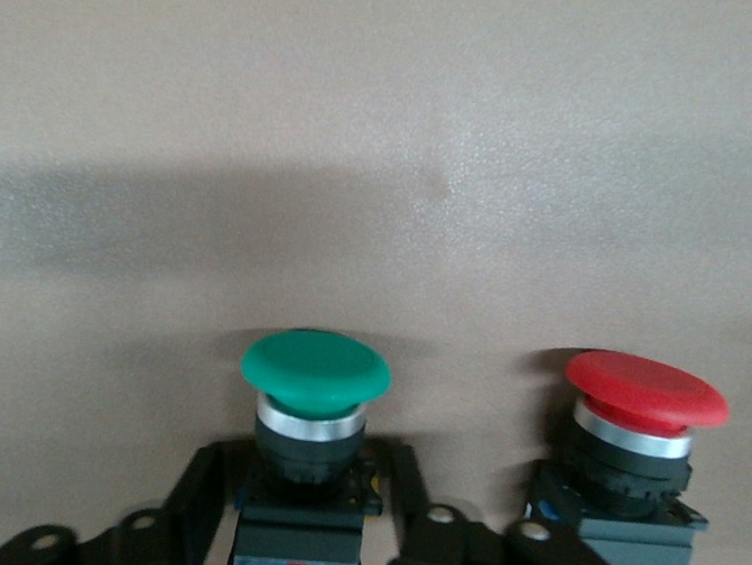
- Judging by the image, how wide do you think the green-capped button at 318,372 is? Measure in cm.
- ~3.8 cm.
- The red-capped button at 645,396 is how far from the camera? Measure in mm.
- ~125 mm.
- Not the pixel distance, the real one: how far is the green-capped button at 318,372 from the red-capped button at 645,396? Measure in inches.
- ~3.2 in.
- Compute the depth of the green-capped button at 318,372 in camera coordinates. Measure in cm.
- ~12.5 cm.
